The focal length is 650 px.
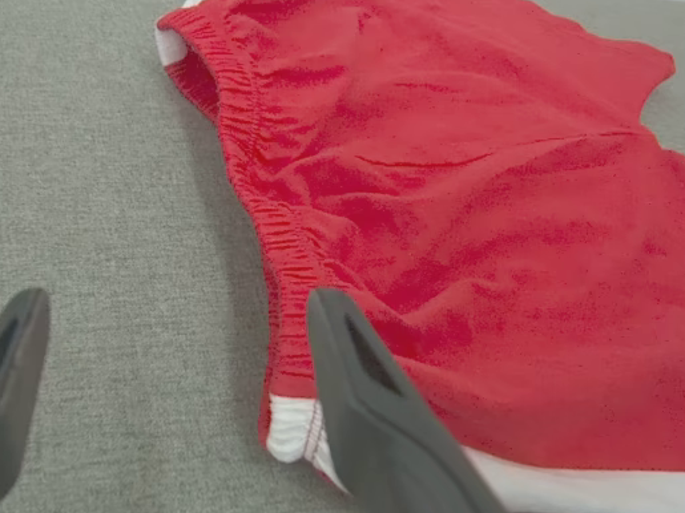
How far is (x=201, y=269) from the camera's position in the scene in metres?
0.21

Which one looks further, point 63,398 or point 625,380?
point 625,380

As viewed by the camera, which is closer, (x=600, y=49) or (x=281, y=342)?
(x=281, y=342)

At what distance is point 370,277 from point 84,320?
94 millimetres

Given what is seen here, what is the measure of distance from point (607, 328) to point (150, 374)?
165 millimetres

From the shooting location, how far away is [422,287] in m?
0.23

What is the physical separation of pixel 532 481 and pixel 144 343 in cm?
11.9

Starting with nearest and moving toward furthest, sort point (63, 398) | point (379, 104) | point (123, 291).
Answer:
point (63, 398) < point (123, 291) < point (379, 104)

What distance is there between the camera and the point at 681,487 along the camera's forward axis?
23.2 cm

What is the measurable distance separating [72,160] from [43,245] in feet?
0.14

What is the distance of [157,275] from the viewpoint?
0.21m

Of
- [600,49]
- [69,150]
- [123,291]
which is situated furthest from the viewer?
[600,49]

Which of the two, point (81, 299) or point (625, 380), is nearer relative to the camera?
point (81, 299)

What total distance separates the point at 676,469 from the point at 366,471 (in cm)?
18.8

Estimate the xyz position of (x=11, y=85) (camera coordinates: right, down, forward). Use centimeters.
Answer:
(-13.4, -7.1, 24.0)

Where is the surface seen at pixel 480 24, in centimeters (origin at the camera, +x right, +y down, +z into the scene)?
(7.7, -13.5, 40.1)

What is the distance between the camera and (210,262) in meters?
0.22

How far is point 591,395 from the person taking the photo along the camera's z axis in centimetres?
22.2

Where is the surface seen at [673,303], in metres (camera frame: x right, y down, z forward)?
(0.123, 0.018, 0.285)

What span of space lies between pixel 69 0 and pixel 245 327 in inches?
8.09

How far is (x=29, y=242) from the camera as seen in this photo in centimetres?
19.6

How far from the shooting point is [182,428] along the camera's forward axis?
18.2 cm

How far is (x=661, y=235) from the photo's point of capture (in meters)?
0.31
